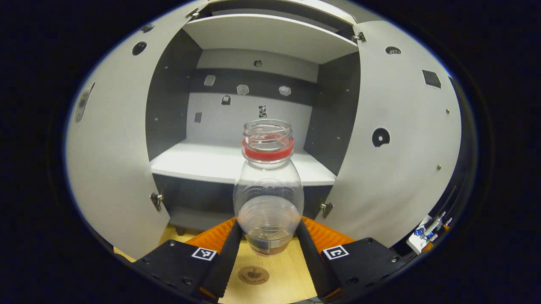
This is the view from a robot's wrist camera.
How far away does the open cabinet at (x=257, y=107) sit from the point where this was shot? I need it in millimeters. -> about 491 millimeters
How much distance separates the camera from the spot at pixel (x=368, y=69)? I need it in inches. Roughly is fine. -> about 8 inches
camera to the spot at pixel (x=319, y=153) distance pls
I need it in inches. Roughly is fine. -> about 18 inches
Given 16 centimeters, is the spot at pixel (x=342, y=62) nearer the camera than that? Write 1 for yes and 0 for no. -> 0
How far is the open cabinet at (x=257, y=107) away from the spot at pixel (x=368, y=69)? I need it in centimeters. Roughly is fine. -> about 40 centimeters
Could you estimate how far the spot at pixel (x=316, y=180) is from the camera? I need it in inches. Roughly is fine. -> about 12 inches
